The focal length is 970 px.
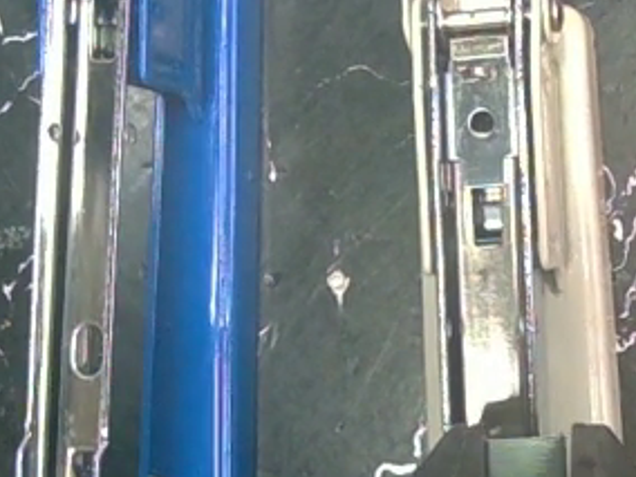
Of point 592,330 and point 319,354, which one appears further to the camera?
point 319,354

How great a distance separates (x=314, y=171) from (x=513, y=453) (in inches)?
3.11

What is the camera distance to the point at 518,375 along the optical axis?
0.146 meters

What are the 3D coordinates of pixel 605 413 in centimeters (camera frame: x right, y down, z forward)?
(4.8, 2.9, 15.7)

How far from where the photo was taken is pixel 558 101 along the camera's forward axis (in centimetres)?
15.8

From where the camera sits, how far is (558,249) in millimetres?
153

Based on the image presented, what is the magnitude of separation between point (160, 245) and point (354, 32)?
54 millimetres

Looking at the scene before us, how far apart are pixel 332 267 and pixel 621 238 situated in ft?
0.184

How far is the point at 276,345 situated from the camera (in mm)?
196

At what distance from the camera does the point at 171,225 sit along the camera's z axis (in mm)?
188

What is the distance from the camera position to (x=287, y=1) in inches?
7.72

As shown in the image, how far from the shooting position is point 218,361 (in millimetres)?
192

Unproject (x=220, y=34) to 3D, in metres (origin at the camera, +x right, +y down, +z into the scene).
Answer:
(-0.017, -0.038, 0.191)

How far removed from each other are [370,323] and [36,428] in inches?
2.37

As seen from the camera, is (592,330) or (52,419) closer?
(592,330)

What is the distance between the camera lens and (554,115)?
0.157 m

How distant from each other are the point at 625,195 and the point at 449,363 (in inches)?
1.90

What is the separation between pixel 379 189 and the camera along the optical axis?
0.619 feet

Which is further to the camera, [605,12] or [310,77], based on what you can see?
[310,77]

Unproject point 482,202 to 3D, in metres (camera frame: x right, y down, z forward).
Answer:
(0.027, -0.006, 0.156)

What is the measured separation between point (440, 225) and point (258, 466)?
0.070 metres
